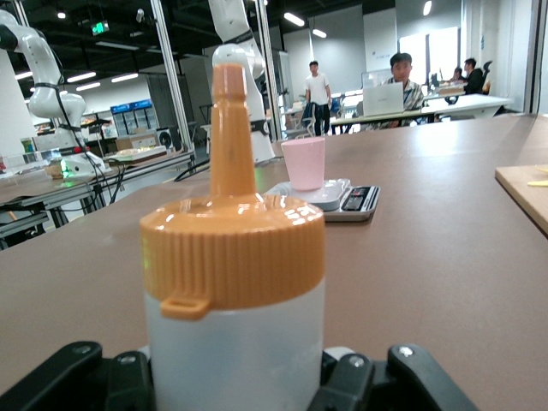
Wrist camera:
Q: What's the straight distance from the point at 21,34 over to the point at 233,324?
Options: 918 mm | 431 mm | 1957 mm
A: 1957 mm
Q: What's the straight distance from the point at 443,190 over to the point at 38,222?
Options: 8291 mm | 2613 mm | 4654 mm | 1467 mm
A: 1467 mm
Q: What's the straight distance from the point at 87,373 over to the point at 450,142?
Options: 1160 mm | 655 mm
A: 1160 mm
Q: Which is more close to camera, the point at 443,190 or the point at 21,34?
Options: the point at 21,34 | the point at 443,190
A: the point at 443,190
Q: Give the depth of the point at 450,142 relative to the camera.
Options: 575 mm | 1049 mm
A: 1049 mm
